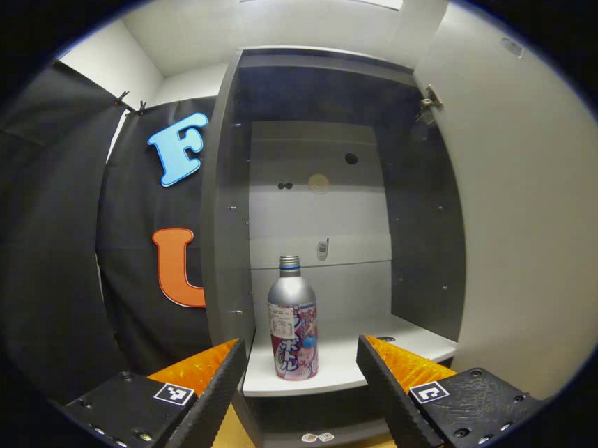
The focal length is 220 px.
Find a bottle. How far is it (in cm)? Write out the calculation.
Location: (290, 295)
Edge pixels: (269, 319), (316, 316)
Size in the image = √((316 − 269)² + (319 − 316)²) = 47 px
Real size ≈ 5.6 cm
Distance = focal length × real size / size in the image = 220 × 5.6 / 47 = 26.2 cm
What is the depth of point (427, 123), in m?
0.32
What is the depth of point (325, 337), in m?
0.41
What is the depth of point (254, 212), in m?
0.49
